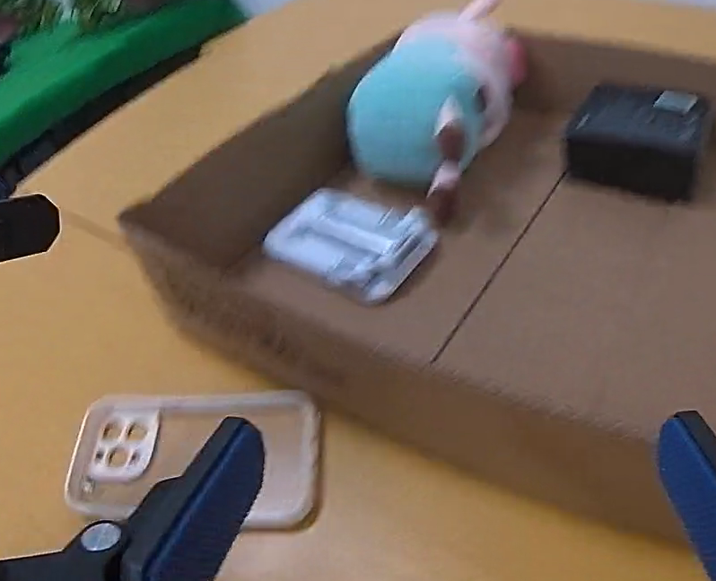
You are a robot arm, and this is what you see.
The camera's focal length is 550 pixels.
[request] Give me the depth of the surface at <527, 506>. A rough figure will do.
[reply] 228mm.
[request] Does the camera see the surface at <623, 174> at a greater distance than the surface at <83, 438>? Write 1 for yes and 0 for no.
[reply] 1
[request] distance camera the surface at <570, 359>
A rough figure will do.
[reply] 270mm.
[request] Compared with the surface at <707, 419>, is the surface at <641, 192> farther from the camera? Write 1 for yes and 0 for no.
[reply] 1
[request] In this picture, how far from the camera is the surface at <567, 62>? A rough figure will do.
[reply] 412mm.
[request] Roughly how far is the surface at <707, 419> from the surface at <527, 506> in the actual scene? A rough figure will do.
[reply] 99mm.
